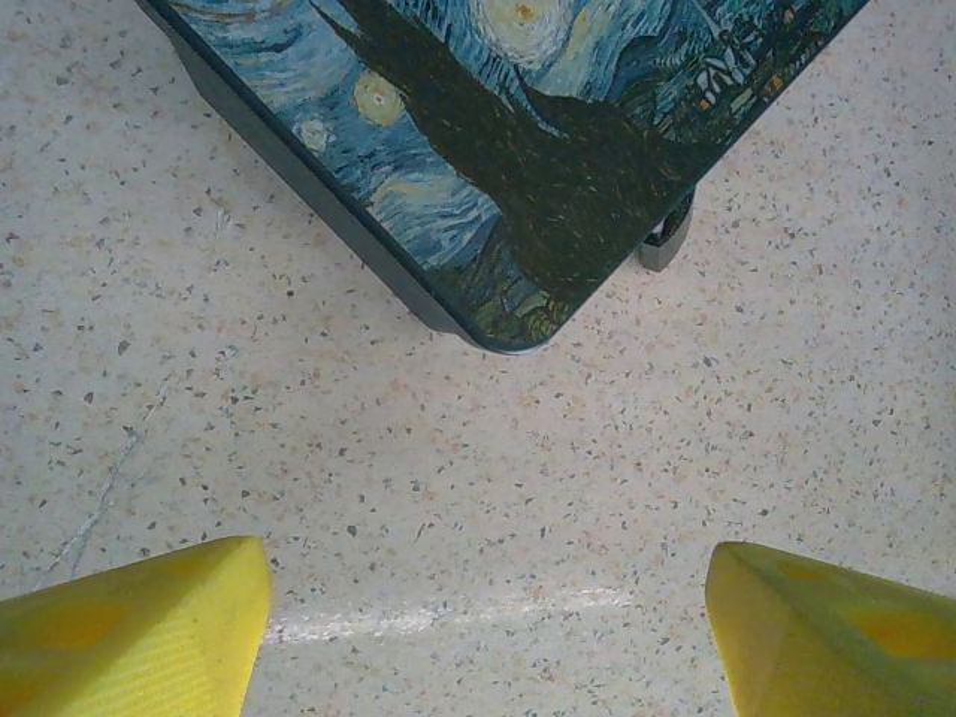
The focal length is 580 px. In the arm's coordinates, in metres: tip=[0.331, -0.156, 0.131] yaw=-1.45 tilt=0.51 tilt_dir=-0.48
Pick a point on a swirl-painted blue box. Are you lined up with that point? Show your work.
Swirl-painted blue box: at (493, 133)
Going straight down, the gripper lands at: (386, 436)
Gap right in the picture ~ 0.016 m
Gap up in the picture ~ 0.084 m
Picture right, in the arm's axes = (cos(yaw), sin(yaw)) = (cos(-1.45), sin(-1.45)) = (0.121, -0.993)
Picture up, in the arm's axes = (-sin(yaw), cos(yaw)) = (0.993, 0.121)
Move = gap right * picture right + gap up * picture up = 0.016 * (0.121, -0.993) + 0.084 * (0.993, 0.121) = (0.085, -0.006) m
Goal = tip + move = (0.331, -0.156) + (0.085, -0.006) = (0.416, -0.162) m
Length of the move = sqrt(0.085**2 + (-0.006)**2) = 0.085 m
Lined up (within 0.02 m)? 0.085 >= 0.02, so no
